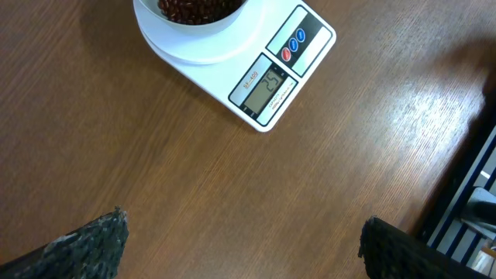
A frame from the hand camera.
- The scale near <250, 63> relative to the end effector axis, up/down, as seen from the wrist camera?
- Looks like 2.4 centimeters up.
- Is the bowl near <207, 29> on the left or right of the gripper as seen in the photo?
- Left, I think.
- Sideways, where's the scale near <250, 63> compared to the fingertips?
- Looks like 0.3 centimeters right.
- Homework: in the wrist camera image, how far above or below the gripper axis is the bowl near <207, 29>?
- That's 6.1 centimeters up, gripper frame.
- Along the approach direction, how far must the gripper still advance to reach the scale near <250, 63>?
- Around 22.6 centimeters forward.
